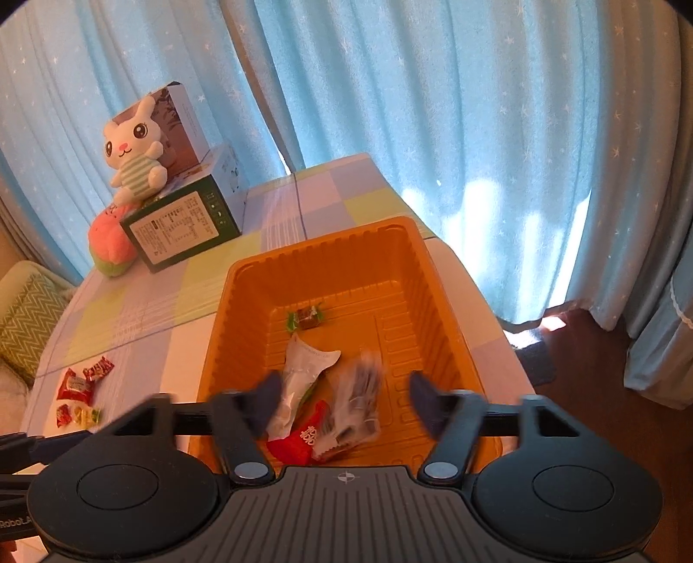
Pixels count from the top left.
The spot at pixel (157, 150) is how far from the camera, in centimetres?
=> 46.1 cm
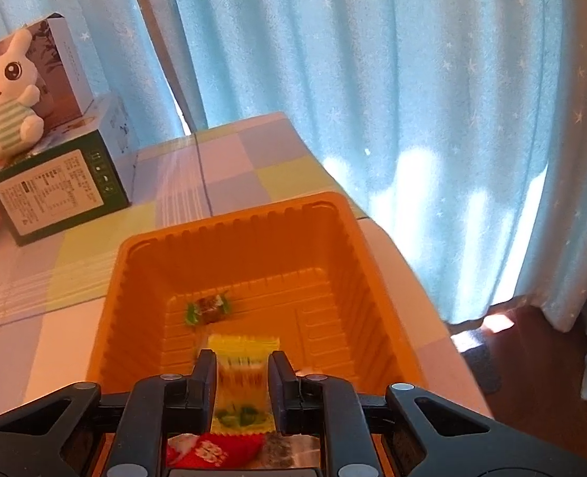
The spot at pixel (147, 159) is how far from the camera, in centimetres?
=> 67.0 cm
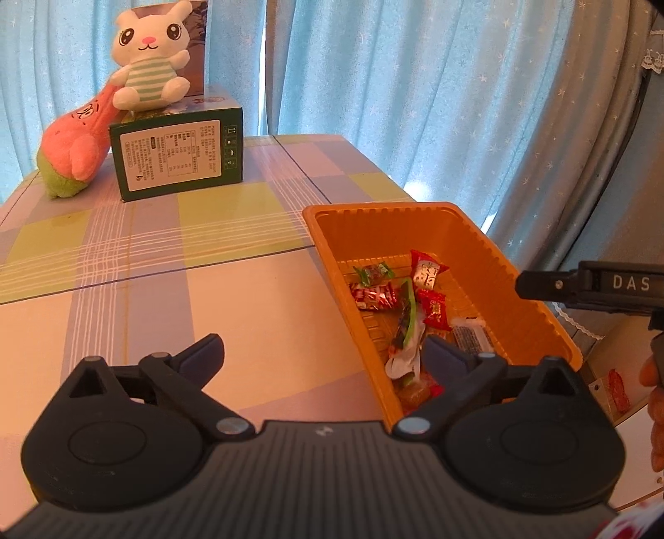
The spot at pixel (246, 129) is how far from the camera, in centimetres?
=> 67.7 cm
